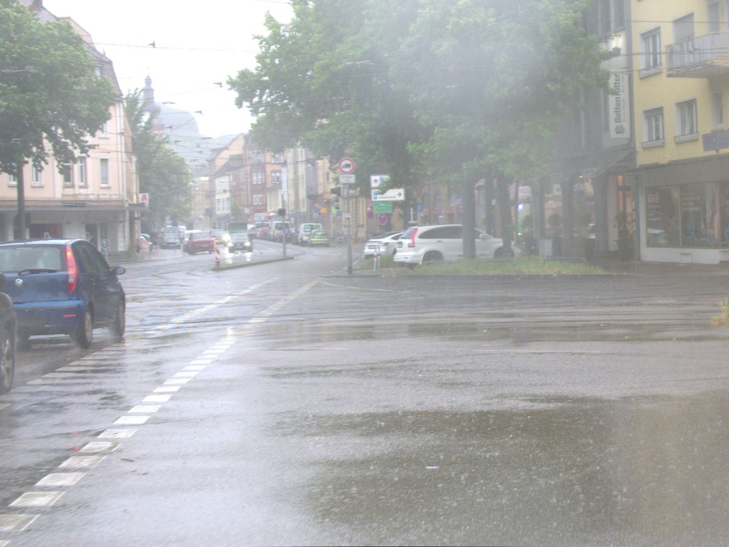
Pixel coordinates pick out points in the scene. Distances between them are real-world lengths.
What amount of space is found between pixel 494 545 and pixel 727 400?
6.25 metres

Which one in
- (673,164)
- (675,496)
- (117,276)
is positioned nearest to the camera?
(675,496)

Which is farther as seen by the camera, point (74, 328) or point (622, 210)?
point (622, 210)

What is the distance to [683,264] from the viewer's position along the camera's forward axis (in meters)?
53.4

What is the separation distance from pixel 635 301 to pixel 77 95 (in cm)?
5292

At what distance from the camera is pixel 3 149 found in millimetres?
79153

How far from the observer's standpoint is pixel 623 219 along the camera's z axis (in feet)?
202

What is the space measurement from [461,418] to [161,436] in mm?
2575

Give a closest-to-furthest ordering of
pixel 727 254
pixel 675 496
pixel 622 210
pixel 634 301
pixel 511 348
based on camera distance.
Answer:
pixel 675 496
pixel 511 348
pixel 634 301
pixel 727 254
pixel 622 210

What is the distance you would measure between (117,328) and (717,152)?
31.8 metres

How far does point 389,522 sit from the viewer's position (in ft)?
27.5

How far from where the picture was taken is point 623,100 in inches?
2246

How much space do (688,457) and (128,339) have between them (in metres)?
13.4

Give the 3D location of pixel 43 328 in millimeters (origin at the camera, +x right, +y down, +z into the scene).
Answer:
(-4087, 698, 19895)

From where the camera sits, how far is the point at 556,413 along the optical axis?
13246mm

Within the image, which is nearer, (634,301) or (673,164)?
(634,301)

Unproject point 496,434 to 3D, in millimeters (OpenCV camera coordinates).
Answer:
(1008, 1219, 11900)

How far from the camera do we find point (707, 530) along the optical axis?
26.8ft

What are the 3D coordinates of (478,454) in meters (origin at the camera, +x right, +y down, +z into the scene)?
(0.79, 1.25, 10.84)

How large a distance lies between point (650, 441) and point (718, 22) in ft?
131

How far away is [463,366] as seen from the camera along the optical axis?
1702 centimetres

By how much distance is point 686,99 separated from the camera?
52498mm

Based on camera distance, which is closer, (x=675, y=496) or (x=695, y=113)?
(x=675, y=496)
